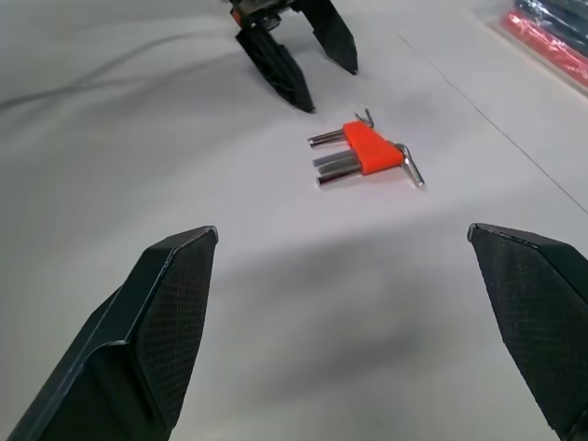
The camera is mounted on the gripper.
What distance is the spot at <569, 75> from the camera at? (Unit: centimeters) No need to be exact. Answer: 35
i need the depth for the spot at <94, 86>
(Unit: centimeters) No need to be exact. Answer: 28
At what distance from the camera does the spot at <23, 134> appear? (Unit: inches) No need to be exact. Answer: 10
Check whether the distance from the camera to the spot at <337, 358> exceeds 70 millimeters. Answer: yes
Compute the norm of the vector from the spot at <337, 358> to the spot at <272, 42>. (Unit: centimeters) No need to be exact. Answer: 23
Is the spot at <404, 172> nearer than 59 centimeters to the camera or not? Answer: yes
